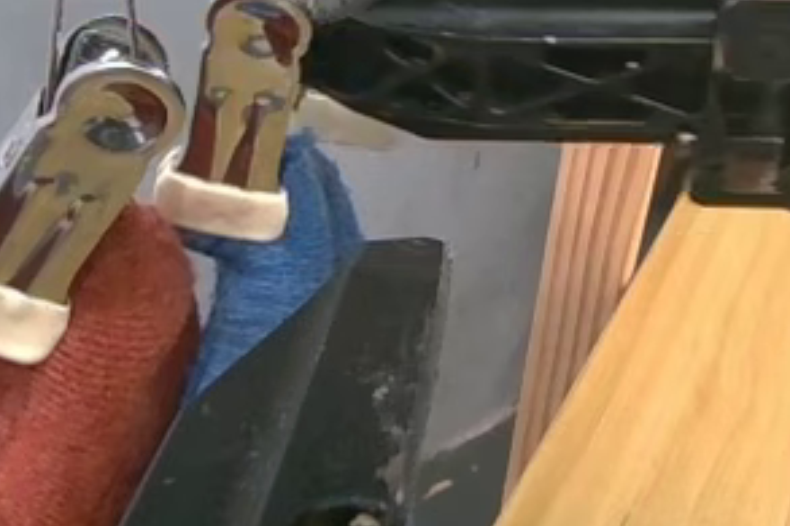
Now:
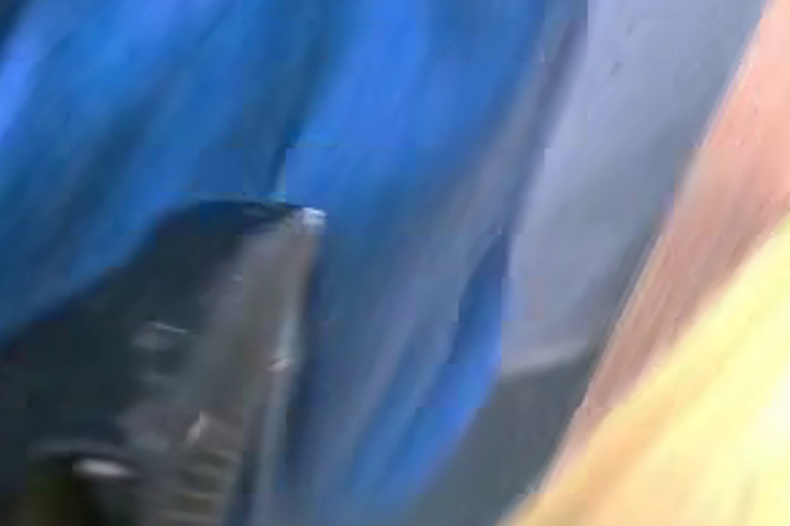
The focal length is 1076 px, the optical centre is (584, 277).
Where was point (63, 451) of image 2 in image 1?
on the gripper
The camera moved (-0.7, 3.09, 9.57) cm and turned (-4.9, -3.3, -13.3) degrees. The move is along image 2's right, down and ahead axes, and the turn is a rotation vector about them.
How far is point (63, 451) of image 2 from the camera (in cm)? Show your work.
Same point in image 1: it moves with the camera, so can't triangulate
Depth: about 6.8 cm
